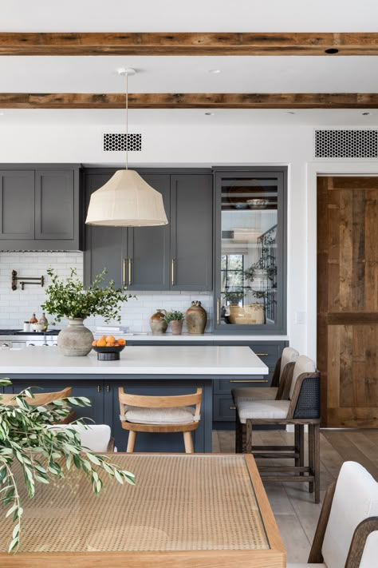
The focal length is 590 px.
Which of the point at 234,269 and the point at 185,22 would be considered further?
the point at 234,269

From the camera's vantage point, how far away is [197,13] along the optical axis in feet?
11.0

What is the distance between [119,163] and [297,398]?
10.3 ft

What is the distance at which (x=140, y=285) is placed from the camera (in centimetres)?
597

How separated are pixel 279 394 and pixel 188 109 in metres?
2.57

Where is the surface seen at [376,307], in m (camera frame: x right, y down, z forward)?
(1.86, 0.24, 5.83)

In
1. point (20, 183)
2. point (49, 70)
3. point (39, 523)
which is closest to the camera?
point (39, 523)

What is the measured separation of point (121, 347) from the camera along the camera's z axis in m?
3.74

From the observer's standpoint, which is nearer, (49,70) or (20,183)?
(49,70)

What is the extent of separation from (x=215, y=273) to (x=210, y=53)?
2.55 metres

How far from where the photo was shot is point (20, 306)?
20.5 ft

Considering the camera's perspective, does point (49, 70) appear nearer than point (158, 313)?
Yes

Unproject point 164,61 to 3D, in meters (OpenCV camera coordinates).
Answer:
(-0.17, -1.54, 4.07)

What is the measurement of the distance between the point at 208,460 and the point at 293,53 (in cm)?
268

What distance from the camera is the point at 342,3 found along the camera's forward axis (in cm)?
323

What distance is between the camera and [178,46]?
11.8ft

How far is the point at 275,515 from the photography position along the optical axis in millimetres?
3504

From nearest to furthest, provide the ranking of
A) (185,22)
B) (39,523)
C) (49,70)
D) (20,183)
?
(39,523) → (185,22) → (49,70) → (20,183)

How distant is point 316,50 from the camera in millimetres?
3650

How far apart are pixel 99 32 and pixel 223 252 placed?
8.87 feet

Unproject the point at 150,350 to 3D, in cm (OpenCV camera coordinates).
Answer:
(-29, 49, 435)

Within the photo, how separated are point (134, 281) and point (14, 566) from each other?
4723 millimetres

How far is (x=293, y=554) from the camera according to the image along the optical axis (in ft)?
9.75
